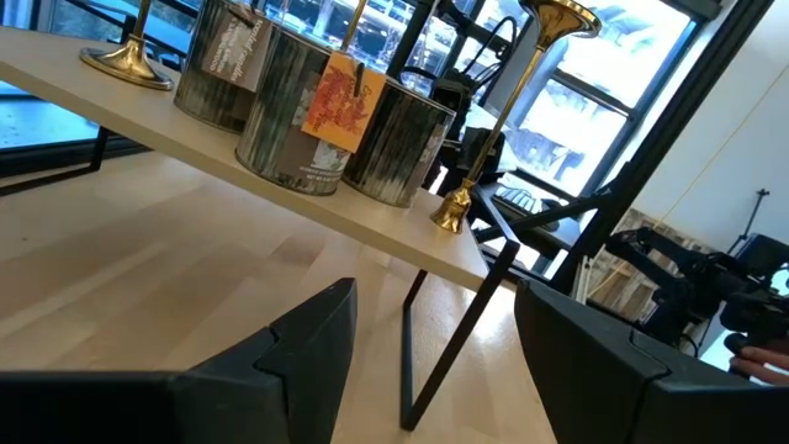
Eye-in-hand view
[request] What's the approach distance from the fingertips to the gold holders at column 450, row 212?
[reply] 244 millimetres more.
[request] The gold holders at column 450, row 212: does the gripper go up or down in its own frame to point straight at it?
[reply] Go down.
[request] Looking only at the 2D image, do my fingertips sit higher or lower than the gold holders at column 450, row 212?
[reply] In the 2D image, the fingertips appear lower than the gold holders at column 450, row 212.
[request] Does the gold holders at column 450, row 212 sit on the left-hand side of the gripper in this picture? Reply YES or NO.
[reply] NO
